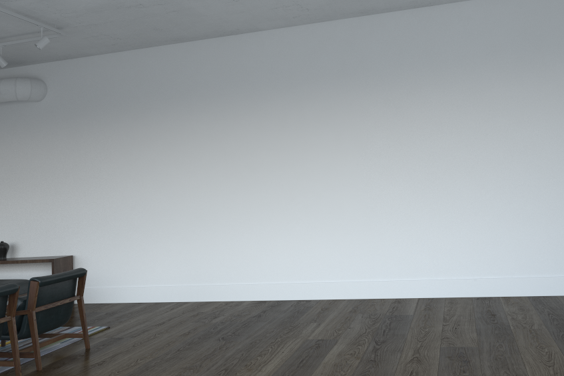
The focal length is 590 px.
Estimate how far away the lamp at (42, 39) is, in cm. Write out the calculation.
Edges: (43, 27), (36, 47)
Actual span ≈ 22.2 cm
Span in the image = √((43 − 36)² + (47 − 27)²) = 21 px
Distance = focal length × actual span ÷ span in the image = 590 × 22.2 ÷ 21 = 623.7 cm
